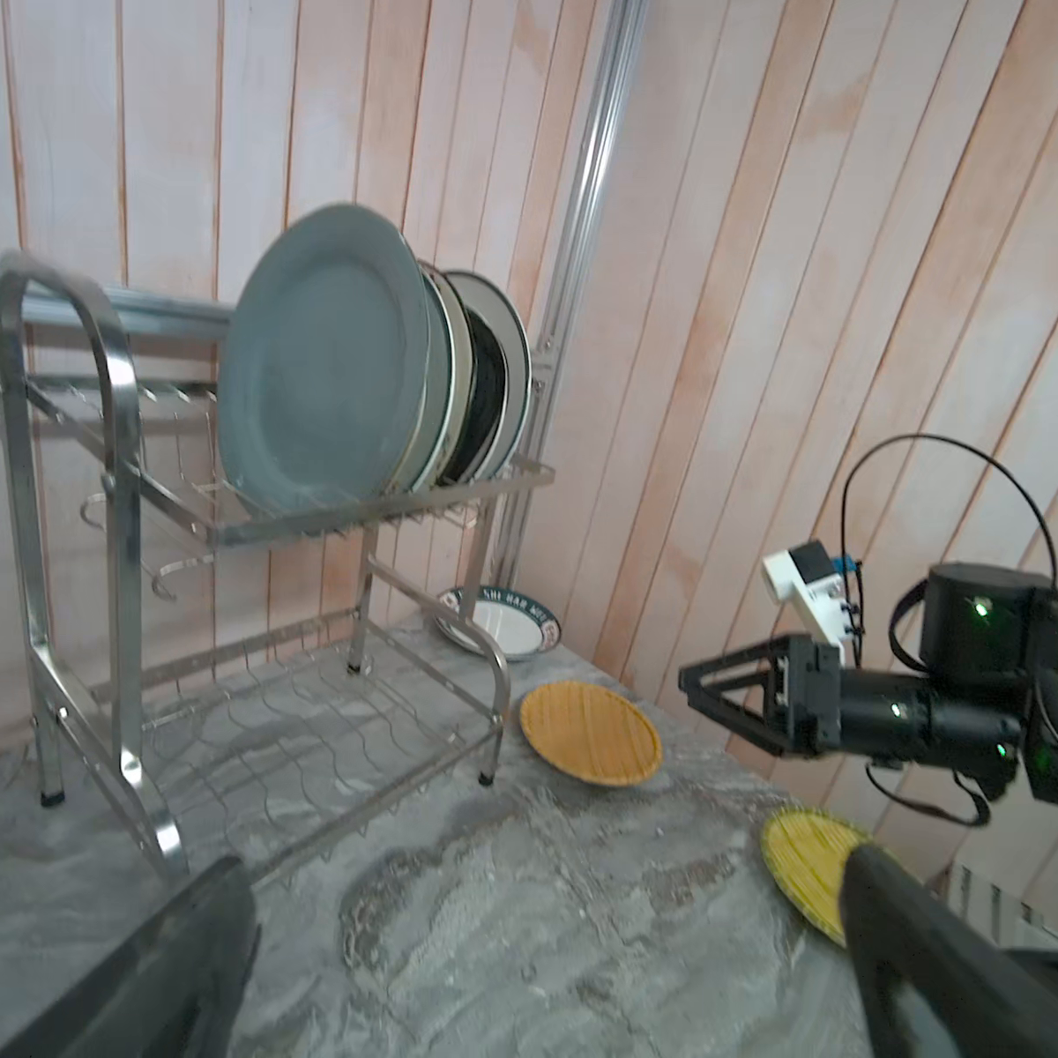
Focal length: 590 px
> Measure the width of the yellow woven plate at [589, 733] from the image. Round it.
Approx. 18 centimetres
